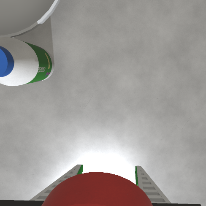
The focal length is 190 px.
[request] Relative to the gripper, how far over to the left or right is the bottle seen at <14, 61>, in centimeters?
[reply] My estimate is 9.4 cm left.
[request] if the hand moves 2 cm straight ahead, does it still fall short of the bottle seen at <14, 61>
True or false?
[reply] True
